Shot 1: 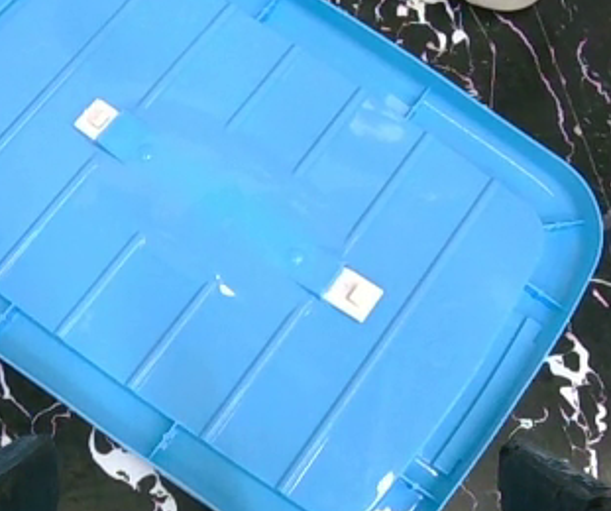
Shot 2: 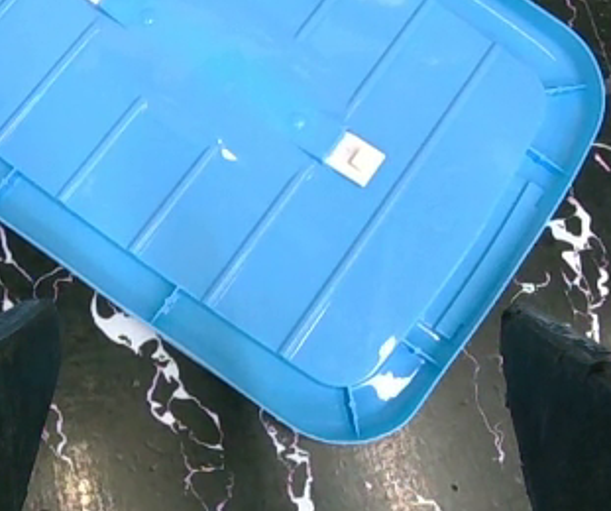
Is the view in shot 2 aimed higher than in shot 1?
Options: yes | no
no
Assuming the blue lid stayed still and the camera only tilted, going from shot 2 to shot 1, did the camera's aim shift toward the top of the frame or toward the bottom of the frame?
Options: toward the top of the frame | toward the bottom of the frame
toward the top of the frame
